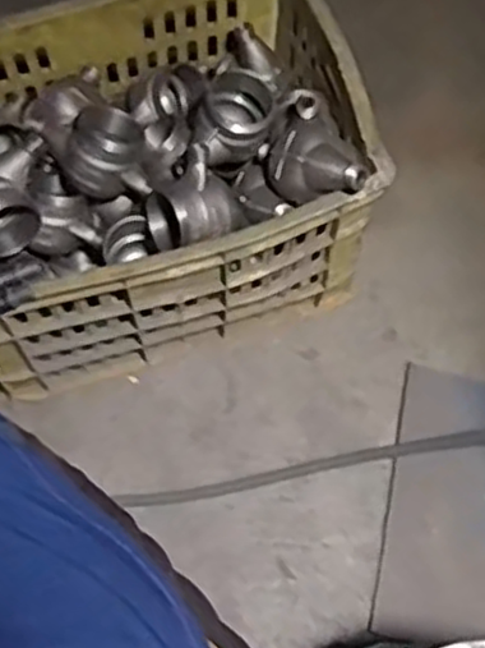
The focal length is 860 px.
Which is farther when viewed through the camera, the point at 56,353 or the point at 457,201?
the point at 457,201

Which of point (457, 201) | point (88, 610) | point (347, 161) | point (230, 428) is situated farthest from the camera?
point (457, 201)

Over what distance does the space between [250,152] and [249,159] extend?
10mm

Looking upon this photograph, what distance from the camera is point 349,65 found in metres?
0.942

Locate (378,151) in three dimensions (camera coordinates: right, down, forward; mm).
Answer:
(142, -180, 926)

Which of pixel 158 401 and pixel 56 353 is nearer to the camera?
pixel 56 353

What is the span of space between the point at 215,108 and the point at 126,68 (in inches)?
7.54

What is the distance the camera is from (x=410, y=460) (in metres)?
1.087

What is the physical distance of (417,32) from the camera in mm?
1428

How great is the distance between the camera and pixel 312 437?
1.114 metres

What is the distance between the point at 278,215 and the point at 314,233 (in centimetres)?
8.0

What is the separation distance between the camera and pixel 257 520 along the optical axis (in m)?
1.068

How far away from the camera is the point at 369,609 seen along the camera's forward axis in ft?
3.368

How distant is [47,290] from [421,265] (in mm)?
566

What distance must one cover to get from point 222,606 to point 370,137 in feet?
1.865

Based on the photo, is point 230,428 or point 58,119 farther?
point 230,428

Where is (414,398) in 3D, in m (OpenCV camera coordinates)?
(0.221, 0.096, 1.118)

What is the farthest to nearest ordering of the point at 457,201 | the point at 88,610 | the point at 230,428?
the point at 457,201
the point at 230,428
the point at 88,610

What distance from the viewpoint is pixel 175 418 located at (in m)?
1.121

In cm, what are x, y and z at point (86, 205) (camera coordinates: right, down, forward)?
(-17.7, -13.4, 98.5)

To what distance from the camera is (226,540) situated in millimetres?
1057

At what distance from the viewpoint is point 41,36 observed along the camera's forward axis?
984 mm

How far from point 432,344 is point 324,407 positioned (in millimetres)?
165
